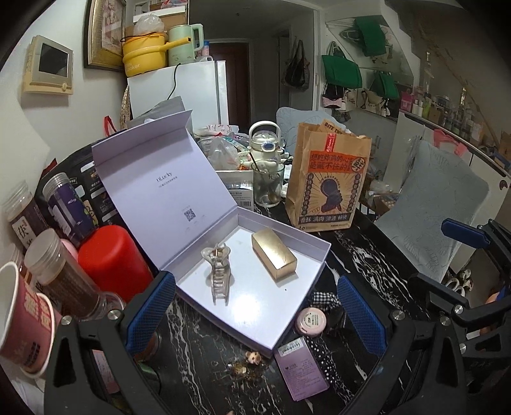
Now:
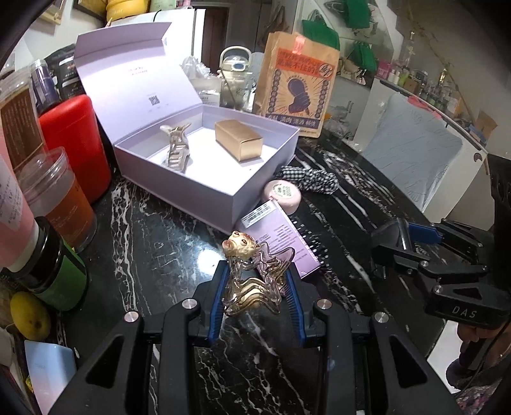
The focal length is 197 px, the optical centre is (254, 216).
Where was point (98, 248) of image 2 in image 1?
[164, 359]
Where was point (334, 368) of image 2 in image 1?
on the gripper
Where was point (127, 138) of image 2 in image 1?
[171, 261]
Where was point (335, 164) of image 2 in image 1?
[363, 264]
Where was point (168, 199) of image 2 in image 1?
[218, 325]
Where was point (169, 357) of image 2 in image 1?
on the gripper
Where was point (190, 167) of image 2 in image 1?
[232, 286]
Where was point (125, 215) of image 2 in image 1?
[182, 334]
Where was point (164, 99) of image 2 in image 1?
[199, 211]
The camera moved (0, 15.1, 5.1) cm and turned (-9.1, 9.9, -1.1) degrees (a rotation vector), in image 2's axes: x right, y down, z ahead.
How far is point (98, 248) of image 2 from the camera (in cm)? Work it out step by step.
Match in image 1: (164, 359)
Lens distortion: too large to triangulate
Depth ≈ 17.9 cm
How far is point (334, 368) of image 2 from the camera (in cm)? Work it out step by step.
Match in image 1: it moves with the camera, so can't triangulate
Depth ≈ 4.4 cm
